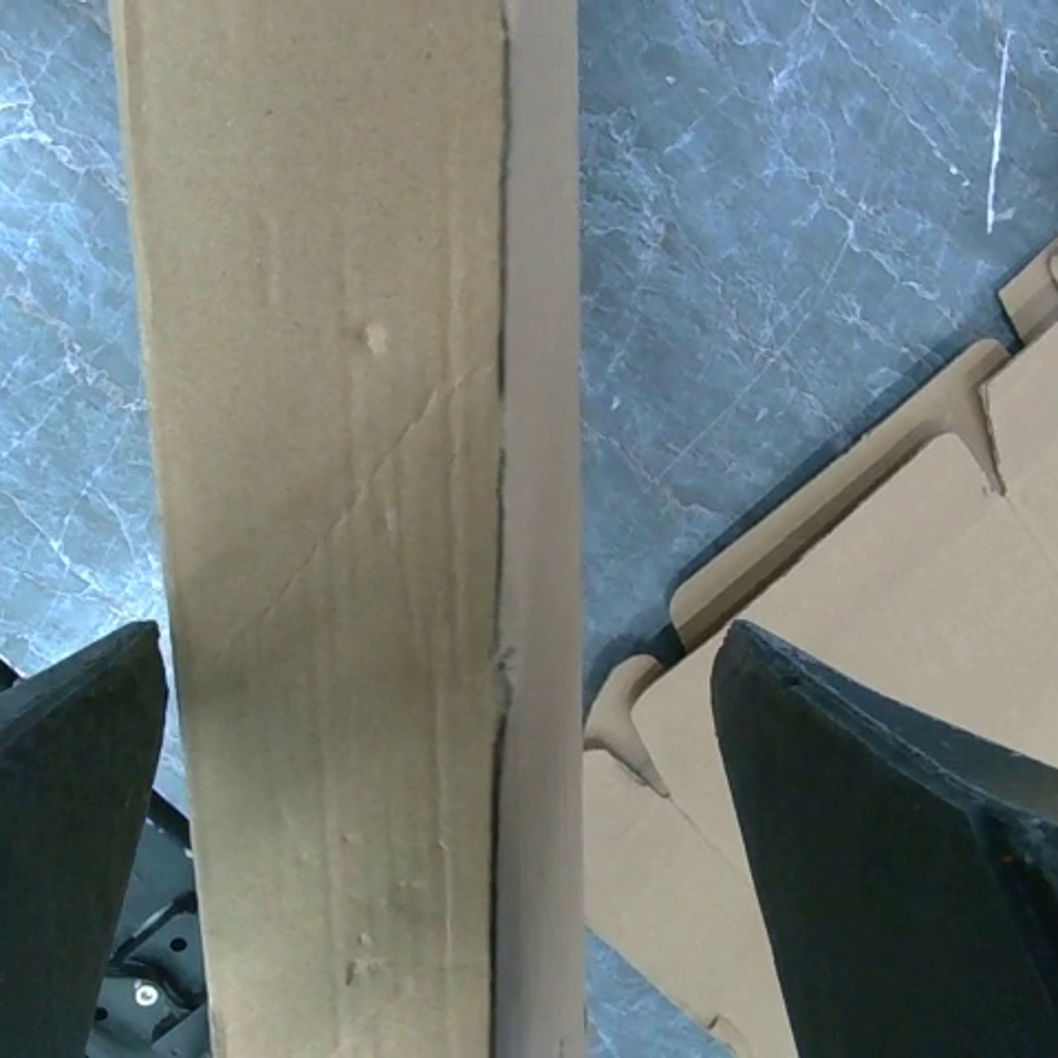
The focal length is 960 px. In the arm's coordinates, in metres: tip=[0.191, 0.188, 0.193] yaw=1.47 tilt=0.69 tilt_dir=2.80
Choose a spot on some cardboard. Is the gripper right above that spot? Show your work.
Cardboard: pixel (351, 137)
Going straight down, the gripper lands at: (437, 639)
Error right in the picture ≈ -0.012 m
Error up in the picture ≈ 0.074 m
Picture right, in the arm's axes = (cos(yaw), sin(yaw)) = (cos(1.47), sin(1.47)) = (0.101, 0.995)
Picture up, in the arm's axes = (-sin(yaw), cos(yaw)) = (-0.995, 0.101)
Move = error right * picture right + error up * picture up = -0.012 * (0.101, 0.995) + 0.074 * (-0.995, 0.101) = (-0.075, -0.004) m
Target = tip + move = (0.191, 0.188) + (-0.075, -0.004) = (0.116, 0.184) m
Distance to move = sqrt((-0.075)^2 + (-0.004)^2) = 0.075 m
Lined up (within 0.02 m)? 0.075 >= 0.02, so no
